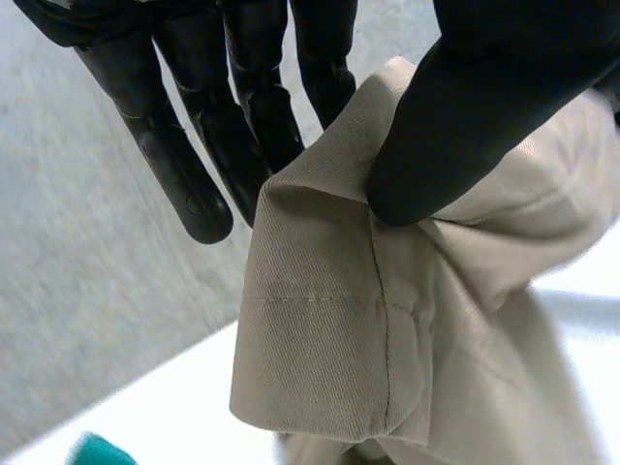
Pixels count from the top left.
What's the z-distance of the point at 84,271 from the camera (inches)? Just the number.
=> 24.9
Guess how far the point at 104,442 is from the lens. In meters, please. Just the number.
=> 0.325
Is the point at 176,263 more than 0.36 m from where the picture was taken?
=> yes
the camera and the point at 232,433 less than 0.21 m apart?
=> no
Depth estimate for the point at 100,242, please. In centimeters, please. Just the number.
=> 64.1
